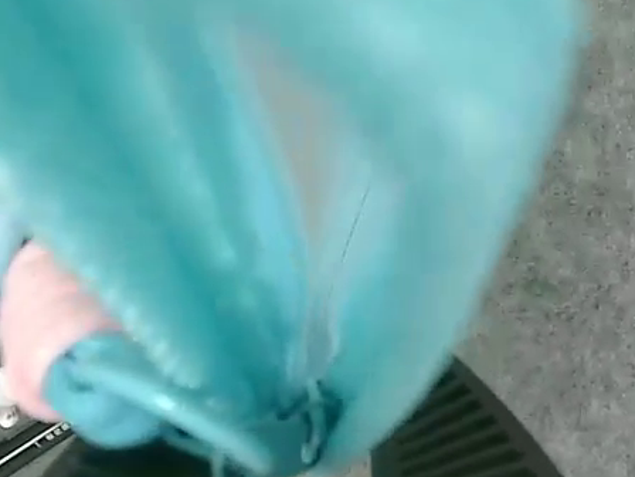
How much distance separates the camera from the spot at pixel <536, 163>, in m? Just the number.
0.231
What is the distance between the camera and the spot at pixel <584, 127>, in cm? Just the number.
23.3
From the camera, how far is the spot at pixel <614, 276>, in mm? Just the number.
246
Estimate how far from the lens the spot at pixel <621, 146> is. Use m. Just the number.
0.237
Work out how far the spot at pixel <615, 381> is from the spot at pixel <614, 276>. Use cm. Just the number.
4.3
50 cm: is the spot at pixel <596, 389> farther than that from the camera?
No.
